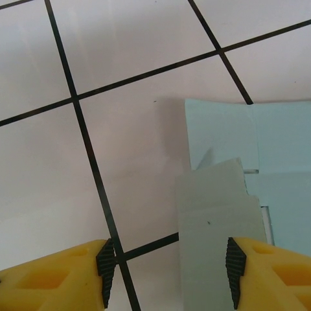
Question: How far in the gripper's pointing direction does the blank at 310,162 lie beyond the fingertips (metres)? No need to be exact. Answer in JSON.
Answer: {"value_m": 0.06}

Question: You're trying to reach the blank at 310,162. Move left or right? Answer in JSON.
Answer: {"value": "right"}

